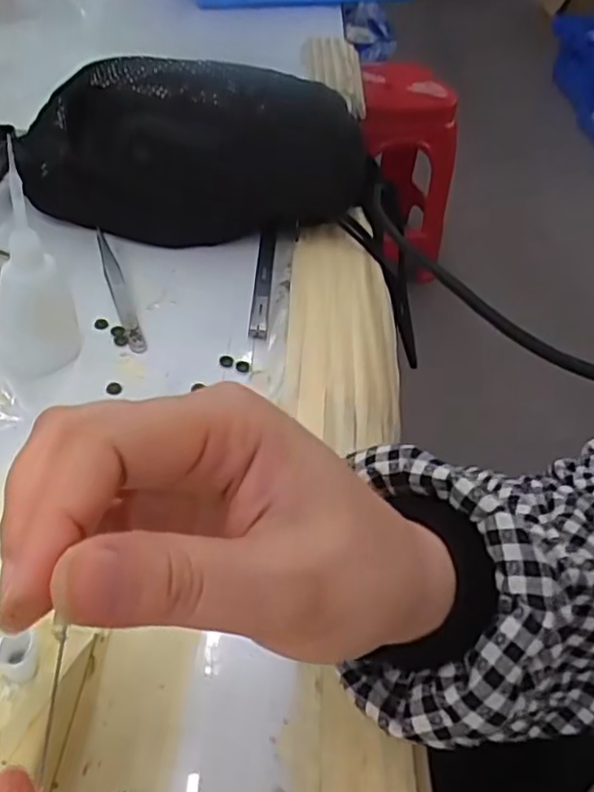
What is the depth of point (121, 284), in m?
0.421
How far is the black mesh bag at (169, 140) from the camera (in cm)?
46.0
